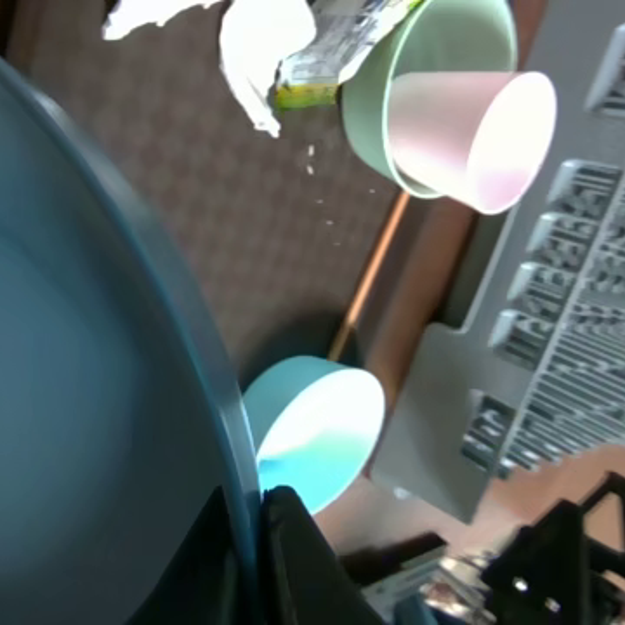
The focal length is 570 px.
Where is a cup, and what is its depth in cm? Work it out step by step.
Pixel: (473, 118)
Edges: (472, 72), (472, 207)
Size in the image = 207 - 72 = 135 px
Physical size: about 7.0 cm
Distance from the camera = focal length * physical size / size in the image = 570 * 7.0 / 135 = 29.6 cm
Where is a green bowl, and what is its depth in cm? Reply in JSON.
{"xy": [453, 37], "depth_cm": 34.6}
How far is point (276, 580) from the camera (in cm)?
6.4
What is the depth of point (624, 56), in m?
0.384
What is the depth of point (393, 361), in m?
0.477
